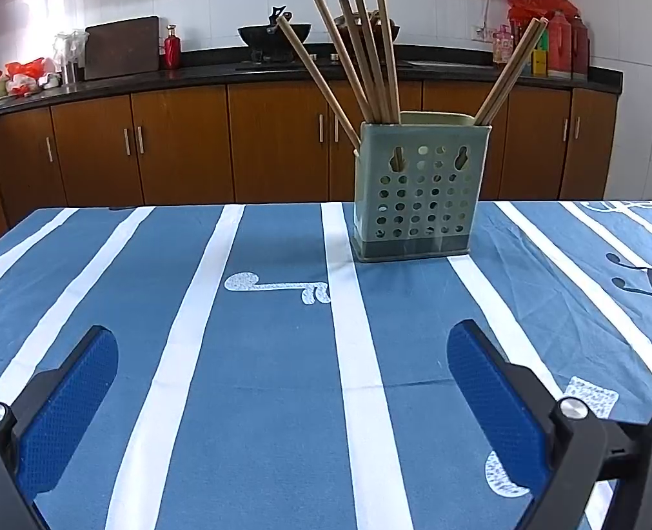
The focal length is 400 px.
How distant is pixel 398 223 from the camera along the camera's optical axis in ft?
1.298

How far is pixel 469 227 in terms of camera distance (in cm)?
41.3

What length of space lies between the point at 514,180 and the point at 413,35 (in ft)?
2.982

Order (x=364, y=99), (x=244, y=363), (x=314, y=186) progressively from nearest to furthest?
(x=244, y=363)
(x=364, y=99)
(x=314, y=186)

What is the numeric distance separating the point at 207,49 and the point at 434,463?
2001mm

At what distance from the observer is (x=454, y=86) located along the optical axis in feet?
4.667

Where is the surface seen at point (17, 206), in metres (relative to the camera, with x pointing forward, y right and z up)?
(1.406, -1.399, 0.221)

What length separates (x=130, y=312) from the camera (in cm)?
32.1

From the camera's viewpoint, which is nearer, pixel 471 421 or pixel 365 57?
pixel 471 421

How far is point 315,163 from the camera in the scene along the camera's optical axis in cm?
150.9

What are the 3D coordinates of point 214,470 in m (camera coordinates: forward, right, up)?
(0.200, -0.060, -0.120)

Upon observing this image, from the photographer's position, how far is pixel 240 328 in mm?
315

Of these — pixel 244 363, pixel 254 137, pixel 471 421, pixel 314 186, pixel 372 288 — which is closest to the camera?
pixel 471 421

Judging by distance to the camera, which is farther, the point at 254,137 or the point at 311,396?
the point at 254,137

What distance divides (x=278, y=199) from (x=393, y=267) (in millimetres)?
1222

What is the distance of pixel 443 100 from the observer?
4.748 ft

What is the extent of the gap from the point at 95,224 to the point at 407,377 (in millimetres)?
431

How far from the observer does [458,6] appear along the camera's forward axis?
1729 mm

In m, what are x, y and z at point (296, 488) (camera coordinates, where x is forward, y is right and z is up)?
(0.195, -0.013, -0.124)

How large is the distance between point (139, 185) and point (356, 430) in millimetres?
1497

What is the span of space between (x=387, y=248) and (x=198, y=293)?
19.4 centimetres

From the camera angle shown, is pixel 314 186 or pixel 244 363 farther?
pixel 314 186

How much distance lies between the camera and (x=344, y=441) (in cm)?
22.5
